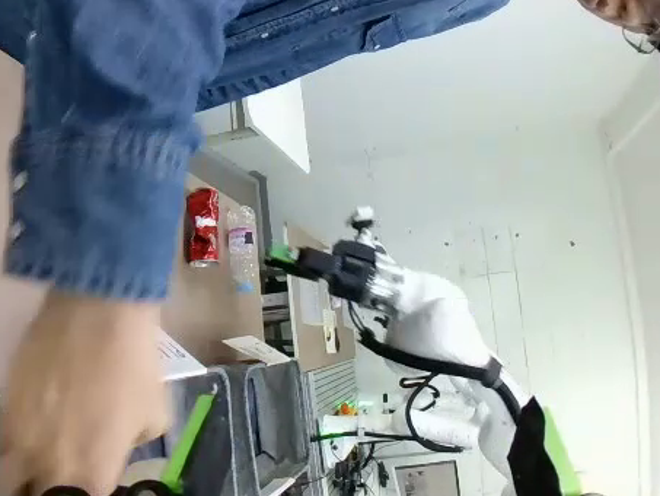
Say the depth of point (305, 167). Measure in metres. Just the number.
1.75
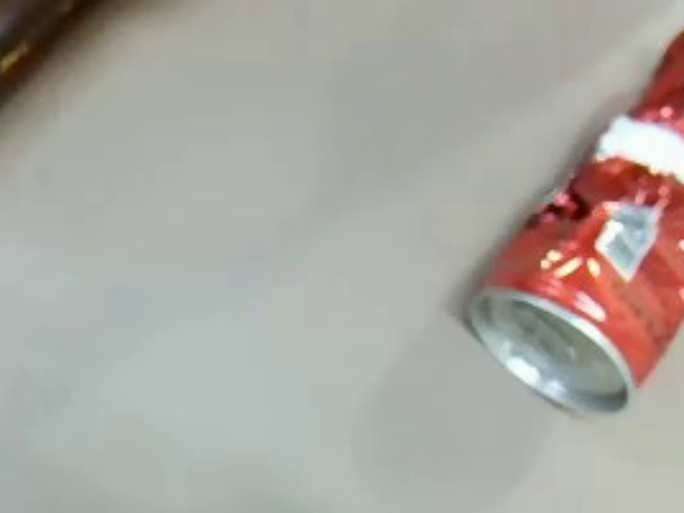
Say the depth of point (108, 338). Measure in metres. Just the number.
0.25
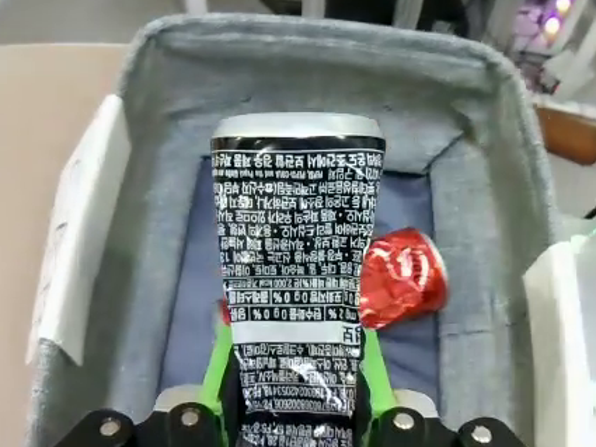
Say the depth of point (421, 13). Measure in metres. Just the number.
1.32
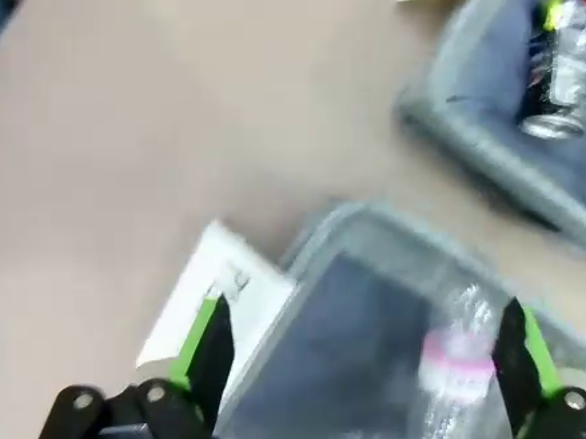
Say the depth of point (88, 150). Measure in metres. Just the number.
0.37
